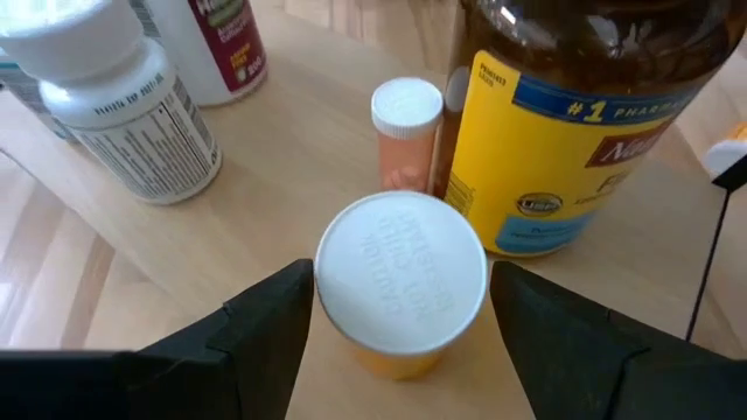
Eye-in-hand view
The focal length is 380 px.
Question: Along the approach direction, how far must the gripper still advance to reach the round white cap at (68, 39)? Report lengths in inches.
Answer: 2.3 inches in the pointing direction.

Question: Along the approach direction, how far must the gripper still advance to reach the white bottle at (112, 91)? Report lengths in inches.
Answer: 2.8 inches in the pointing direction.

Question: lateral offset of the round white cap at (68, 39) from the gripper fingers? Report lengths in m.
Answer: Something like 0.126 meters to the left.

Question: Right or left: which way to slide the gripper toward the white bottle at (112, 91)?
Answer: left

